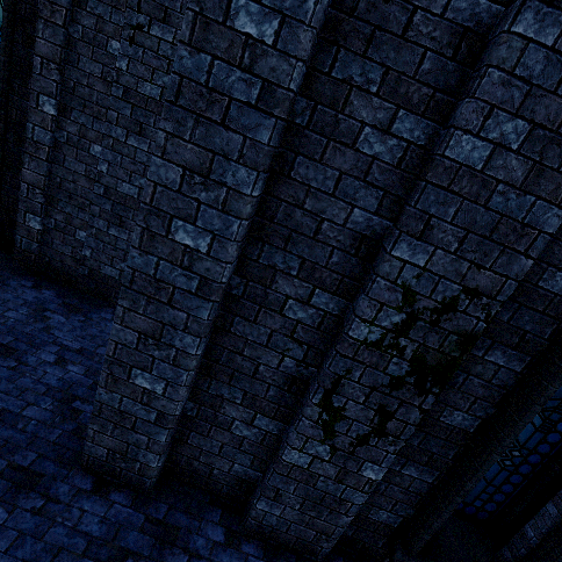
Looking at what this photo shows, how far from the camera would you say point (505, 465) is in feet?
13.5

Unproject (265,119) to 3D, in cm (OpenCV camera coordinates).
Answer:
(-11, -111, 264)

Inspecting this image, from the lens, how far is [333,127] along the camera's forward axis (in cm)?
287

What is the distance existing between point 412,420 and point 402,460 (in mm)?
781

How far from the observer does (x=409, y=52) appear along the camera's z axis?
8.78 feet

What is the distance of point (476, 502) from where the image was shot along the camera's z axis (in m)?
4.33

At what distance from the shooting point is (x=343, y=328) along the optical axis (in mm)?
3202

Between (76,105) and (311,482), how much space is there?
6.36 meters

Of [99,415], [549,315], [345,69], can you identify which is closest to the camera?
[345,69]

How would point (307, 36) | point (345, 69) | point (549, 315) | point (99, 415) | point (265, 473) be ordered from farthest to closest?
point (265, 473)
point (99, 415)
point (549, 315)
point (345, 69)
point (307, 36)

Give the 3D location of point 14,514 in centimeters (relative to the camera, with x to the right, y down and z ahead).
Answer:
(-246, 216, 328)

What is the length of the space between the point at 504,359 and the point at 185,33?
3.56m

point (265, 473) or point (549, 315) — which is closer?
point (549, 315)

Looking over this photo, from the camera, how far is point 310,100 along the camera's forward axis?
283 centimetres

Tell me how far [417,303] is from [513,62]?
1.65 meters

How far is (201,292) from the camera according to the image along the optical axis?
309cm

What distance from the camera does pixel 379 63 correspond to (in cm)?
271

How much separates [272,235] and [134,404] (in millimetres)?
2127

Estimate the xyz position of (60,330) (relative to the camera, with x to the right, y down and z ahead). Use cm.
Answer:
(-346, 79, 579)

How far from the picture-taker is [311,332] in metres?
3.41

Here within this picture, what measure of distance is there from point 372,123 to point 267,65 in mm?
855

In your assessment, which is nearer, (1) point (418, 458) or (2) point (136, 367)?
(2) point (136, 367)

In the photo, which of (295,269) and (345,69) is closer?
(345,69)
